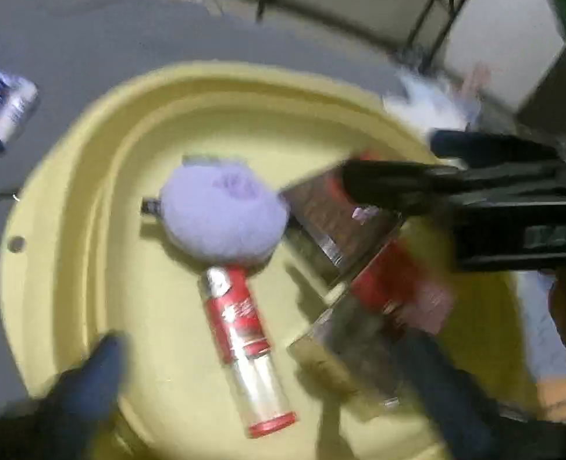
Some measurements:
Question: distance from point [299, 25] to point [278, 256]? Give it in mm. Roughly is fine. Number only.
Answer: 1747

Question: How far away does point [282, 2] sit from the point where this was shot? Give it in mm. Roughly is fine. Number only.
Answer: 1666

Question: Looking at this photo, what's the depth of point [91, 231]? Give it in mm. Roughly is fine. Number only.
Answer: 137

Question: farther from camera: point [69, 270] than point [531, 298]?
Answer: no

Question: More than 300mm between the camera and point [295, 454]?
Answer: no

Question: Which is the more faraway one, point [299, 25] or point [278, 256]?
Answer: point [299, 25]

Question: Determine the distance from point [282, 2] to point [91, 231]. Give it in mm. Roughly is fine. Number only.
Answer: 1965

